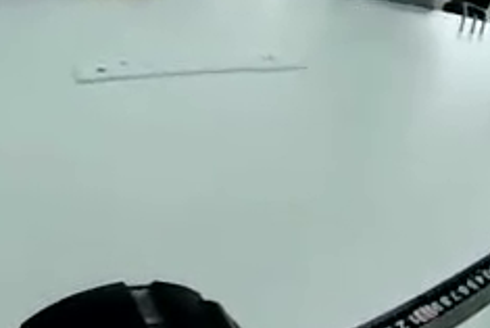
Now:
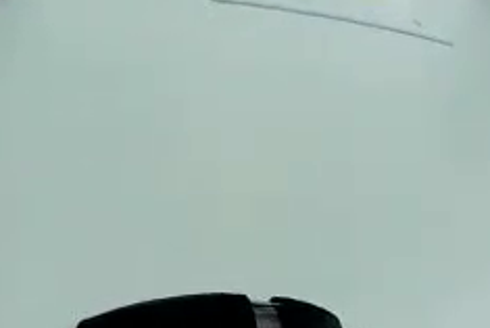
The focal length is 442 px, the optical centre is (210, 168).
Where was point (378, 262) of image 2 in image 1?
[264, 266]
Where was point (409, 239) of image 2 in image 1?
[289, 241]
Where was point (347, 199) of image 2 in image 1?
[226, 223]
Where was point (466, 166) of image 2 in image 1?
[333, 169]
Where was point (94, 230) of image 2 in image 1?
[22, 294]
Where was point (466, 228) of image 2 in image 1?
[341, 220]
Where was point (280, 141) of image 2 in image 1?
[160, 189]
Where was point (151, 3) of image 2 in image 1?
[29, 95]
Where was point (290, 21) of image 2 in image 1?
[155, 85]
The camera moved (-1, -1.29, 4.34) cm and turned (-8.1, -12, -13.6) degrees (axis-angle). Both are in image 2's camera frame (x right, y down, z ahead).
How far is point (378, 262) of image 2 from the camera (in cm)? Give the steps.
Match in image 1: (264, 266)
Lens distortion: too large to triangulate
Depth ≈ 20.9 cm
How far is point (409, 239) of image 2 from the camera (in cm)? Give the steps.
Match in image 1: (289, 241)
Lens distortion: too large to triangulate
Depth ≈ 22.4 cm
